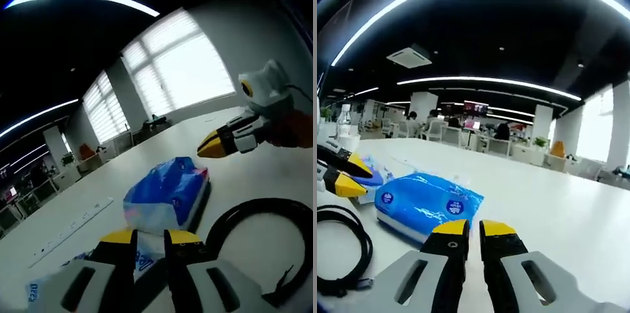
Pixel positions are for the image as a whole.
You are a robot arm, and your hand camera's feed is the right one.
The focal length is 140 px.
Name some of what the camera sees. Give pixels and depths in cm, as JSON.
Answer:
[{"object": "smaller packet", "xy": [374, 174], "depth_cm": 25.2}, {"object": "blue tissue pack", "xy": [426, 205], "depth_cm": 14.7}]

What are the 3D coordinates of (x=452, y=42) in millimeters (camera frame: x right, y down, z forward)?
(-450, -2483, 2220)

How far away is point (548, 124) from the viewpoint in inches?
195.79

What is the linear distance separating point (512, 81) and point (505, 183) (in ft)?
13.643

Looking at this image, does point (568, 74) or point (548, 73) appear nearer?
point (568, 74)

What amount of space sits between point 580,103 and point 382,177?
546.1 cm

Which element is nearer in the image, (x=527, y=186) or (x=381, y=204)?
(x=381, y=204)

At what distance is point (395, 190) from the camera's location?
0.150 m

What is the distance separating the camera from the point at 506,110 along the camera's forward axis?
512.4 cm

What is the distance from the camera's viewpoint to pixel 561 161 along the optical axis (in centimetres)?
264.9

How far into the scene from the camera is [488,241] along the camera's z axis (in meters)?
0.074

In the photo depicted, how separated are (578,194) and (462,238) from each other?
54.3 cm

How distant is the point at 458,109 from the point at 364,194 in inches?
146.12

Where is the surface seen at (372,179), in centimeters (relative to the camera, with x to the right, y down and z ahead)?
(-20.4, 4.6, 22.5)

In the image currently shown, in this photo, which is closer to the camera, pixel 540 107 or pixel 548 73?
pixel 548 73

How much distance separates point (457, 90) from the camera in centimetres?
508.8

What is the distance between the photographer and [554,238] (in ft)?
0.577

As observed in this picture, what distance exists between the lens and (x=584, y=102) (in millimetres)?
3209
